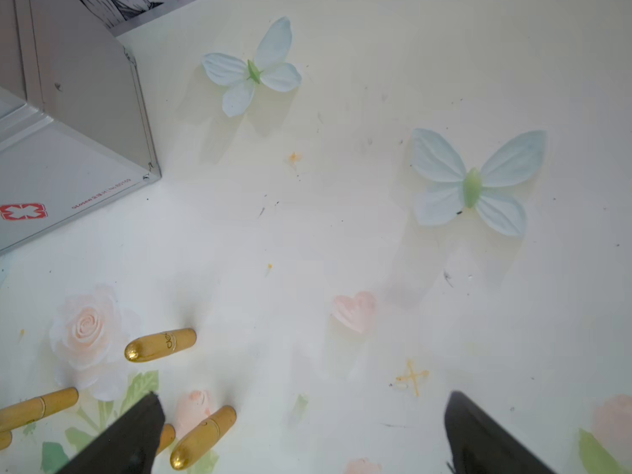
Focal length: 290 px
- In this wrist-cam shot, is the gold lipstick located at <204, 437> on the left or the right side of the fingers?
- The gold lipstick located at <204, 437> is positioned to the gripper's left.
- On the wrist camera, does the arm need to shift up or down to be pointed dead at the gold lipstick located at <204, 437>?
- Pointing the TCP at the gold lipstick located at <204, 437> means moving it in the image down.
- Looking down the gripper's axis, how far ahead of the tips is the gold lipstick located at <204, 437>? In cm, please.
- The approach-axis offset between the TCP and the gold lipstick located at <204, 437> is 6.5 centimeters.
